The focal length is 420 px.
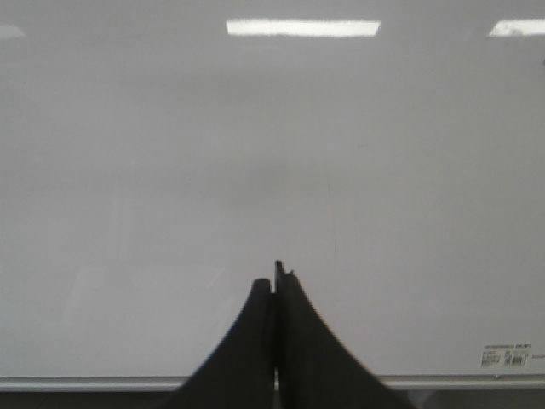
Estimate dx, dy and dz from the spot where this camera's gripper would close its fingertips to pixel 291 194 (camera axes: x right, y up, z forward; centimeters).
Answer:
(1.6, 3.2, 24.5)

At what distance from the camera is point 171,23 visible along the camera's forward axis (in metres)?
0.317

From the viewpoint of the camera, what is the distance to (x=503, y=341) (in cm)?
41.4

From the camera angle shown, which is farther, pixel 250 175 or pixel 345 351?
pixel 250 175

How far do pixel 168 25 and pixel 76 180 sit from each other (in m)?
0.149

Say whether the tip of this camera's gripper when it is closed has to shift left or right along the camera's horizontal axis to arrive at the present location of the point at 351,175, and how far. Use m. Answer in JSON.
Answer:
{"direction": "right", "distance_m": 0.066}

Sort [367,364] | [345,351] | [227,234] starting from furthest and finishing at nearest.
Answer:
[367,364] → [227,234] → [345,351]

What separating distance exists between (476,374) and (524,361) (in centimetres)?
4.8

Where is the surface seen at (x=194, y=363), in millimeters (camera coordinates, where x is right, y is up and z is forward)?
(-77, -171, 428)

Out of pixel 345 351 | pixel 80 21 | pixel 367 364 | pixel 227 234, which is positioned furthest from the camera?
pixel 367 364

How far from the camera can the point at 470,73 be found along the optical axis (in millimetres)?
329

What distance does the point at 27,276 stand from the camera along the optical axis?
0.391 m

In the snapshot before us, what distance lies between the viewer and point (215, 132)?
34.3cm

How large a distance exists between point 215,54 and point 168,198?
0.127m

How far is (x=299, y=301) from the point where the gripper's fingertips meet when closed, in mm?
22

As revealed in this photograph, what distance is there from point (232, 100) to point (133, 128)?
84 mm

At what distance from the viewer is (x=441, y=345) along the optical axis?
1.370 ft

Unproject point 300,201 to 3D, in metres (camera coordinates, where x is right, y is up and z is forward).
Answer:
(0.026, -0.006, 0.364)

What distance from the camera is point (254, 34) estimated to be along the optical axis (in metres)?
0.320

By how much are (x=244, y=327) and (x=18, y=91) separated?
1.089ft

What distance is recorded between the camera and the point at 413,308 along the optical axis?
40.2 cm

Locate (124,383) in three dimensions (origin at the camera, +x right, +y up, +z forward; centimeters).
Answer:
(-14.8, -19.2, 43.1)

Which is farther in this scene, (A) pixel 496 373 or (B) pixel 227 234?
(A) pixel 496 373

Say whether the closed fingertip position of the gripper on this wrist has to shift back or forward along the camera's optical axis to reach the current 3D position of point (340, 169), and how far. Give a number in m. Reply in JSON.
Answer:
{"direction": "forward", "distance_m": 0.237}

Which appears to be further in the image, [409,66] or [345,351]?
[409,66]

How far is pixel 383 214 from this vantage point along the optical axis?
0.368 metres

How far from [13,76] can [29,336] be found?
0.823 feet
